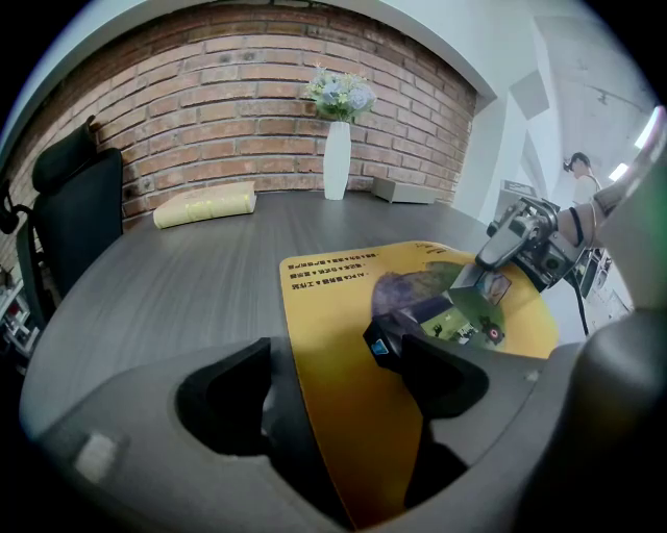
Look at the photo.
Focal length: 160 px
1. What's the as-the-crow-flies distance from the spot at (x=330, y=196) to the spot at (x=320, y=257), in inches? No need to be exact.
12 in
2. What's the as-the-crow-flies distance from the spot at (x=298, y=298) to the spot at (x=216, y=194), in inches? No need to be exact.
13 in
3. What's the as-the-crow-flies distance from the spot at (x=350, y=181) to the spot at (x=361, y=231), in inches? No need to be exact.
15 in
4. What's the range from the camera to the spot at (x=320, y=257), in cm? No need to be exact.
20 cm
